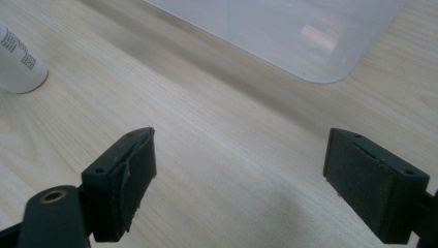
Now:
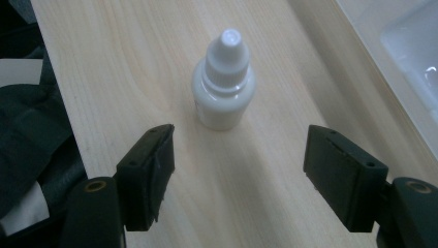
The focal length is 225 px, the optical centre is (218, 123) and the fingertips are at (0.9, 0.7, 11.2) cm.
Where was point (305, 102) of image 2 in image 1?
[101, 45]
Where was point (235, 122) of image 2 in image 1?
[42, 79]
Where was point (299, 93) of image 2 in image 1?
[96, 43]
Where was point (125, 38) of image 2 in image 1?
out of view
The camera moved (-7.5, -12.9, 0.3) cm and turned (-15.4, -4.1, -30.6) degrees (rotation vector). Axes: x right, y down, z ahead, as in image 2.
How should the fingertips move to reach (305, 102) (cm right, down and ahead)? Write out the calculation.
Match in image 1: (101, 45)
Lens distortion: small
Corrected for the turn = (101, 45) rotated by (15.4, 4.1, 30.6) degrees = (182, -81)
Disparity in y = -81 − 102 = -183 px
Pixels from centre = -81 − 123 = -204 px
Depth = (focal length × move down − pixels from centre × move ahead) / disparity = (225 × (-12.9) − (-204) × 0.3) / (-183) = (-2902.5 − (-61.2)) / (-183) = -2841.3 / (-183) = 15.5 cm
Right of the camera = (x − centre x) × depth / focal length = (305 − 218) × 15.5 / 225 = 6.0 cm
Down from the camera = (y − centre y) × depth / focal length = (102 − 123) × 15.5 / 225 = -1.4 cm
From the fingertips = (right, down, depth) − fingertips = (6.0, -1.4, 15.5) − (0.9, 0.7, 11.2) = (5.1, -2.1, 4.3) cm
Would the fingertips close on that exact spot? no
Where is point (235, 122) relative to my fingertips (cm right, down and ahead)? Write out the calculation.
Match in image 1: (42, 79)
Lens distortion: small
Corrected for the turn = (42, 79) rotated by (15.4, 4.1, 30.6) degrees = (109, -74)
Disparity in y = -74 − 122 = -196 px
Pixels from centre = -74 − 123 = -197 px
Depth = (focal length × move down − pixels from centre × move ahead) / disparity = (225 × (-12.9) − (-197) × 0.3) / (-196) = (-2902.5 − (-59.1)) / (-196) = -2843.4 / (-196) = 14.5 cm
Right of the camera = (x − centre x) × depth / focal length = (235 − 218) × 14.5 / 225 = 1.1 cm
Down from the camera = (y − centre y) × depth / focal length = (122 − 123) × 14.5 / 225 = -0.1 cm
From the fingertips = (right, down, depth) − fingertips = (1.1, -0.1, 14.5) − (0.9, 0.7, 11.2) = (0.2, -0.8, 3.3) cm
Would the fingertips close on that exact spot? no
